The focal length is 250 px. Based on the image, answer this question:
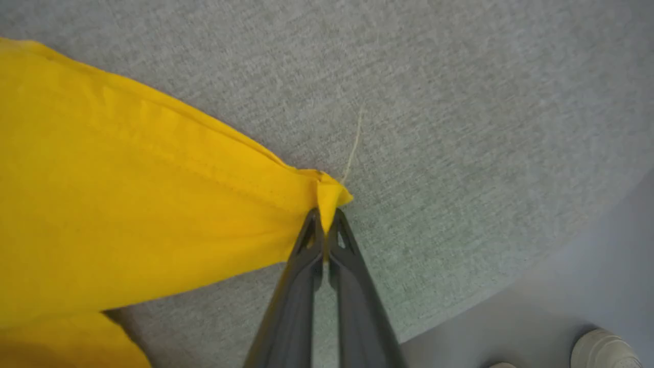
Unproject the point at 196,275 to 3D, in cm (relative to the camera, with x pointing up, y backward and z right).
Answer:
(-3.8, -10.2, -5.2)

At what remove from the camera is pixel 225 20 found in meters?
0.10

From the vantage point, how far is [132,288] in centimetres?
10.1

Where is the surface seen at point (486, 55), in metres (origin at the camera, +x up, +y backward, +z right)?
(0.053, -0.103, 0.068)

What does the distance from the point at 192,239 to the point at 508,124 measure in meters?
0.14

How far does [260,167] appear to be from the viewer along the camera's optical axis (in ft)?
0.33

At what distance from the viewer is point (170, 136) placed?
0.10 meters

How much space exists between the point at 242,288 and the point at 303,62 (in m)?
0.10

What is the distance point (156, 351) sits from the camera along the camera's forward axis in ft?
0.36

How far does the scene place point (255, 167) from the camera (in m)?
0.10

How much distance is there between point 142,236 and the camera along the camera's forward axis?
0.10m

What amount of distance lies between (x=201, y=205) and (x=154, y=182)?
0.02m

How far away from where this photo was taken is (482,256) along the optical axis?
0.364 feet

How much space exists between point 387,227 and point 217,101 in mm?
89

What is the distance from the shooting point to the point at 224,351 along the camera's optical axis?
0.11m

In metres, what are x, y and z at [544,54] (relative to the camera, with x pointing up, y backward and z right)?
(0.055, -0.103, 0.095)

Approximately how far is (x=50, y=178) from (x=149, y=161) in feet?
0.14

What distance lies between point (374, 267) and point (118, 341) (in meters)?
0.12
